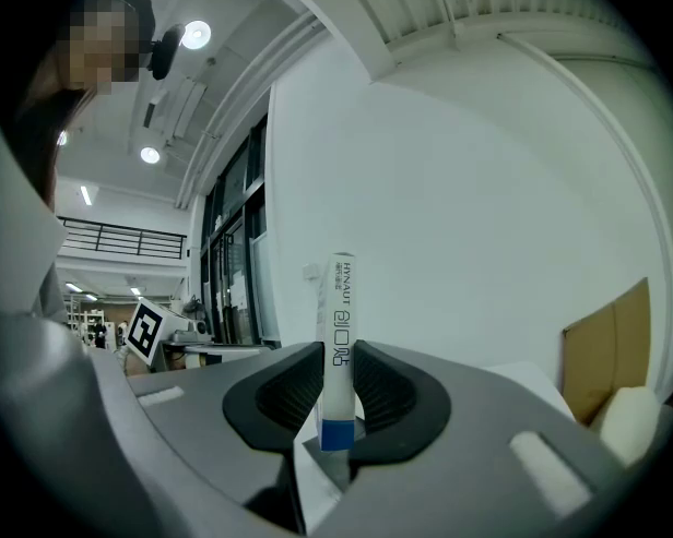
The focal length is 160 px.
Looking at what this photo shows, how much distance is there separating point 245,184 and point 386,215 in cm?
239.4

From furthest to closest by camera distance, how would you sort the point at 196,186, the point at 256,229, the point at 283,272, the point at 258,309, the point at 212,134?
the point at 196,186, the point at 212,134, the point at 256,229, the point at 258,309, the point at 283,272

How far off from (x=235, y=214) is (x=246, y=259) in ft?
2.874

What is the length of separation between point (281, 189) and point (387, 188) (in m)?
0.844

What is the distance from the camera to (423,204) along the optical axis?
609mm

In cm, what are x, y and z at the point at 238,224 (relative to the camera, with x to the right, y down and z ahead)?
(-150.2, -67.6, 226.4)

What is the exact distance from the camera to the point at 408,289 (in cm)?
63.8

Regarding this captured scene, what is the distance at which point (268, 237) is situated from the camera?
119.3 centimetres

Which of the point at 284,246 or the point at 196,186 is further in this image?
the point at 196,186

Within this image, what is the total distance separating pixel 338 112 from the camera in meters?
0.893

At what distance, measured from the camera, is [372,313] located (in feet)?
2.372

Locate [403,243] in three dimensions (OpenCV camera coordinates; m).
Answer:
(0.281, -0.104, 0.655)

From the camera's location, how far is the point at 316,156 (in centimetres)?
97.6

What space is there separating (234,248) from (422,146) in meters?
2.650

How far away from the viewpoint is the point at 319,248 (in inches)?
35.93

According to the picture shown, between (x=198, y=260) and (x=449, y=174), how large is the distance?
4847mm

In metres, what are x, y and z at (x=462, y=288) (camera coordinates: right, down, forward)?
(0.465, 0.077, 0.520)

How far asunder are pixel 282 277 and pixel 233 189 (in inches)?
120.04

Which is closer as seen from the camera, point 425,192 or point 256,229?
point 425,192

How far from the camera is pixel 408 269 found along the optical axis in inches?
25.30

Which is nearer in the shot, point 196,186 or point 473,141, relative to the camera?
point 473,141

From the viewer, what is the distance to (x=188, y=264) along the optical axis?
3.405 meters

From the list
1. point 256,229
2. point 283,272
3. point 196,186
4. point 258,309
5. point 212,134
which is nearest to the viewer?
point 283,272
